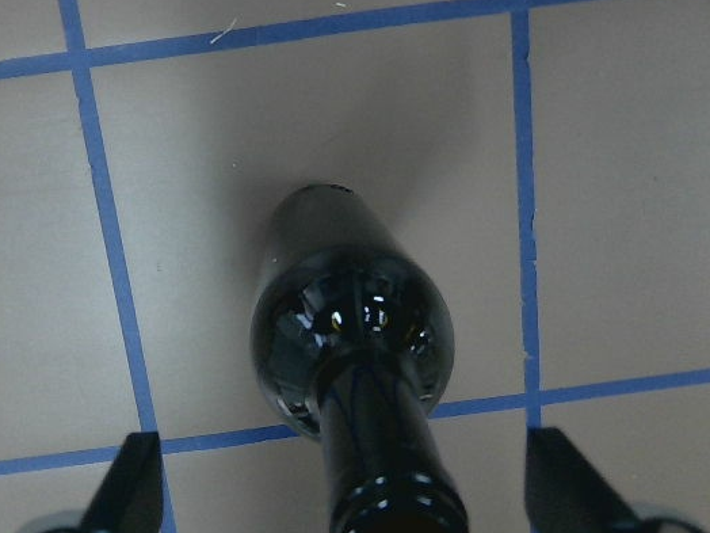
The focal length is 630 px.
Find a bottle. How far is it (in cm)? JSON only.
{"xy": [351, 331], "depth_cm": 19.8}
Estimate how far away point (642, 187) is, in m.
0.365
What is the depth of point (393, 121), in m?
0.353
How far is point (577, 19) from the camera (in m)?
0.342
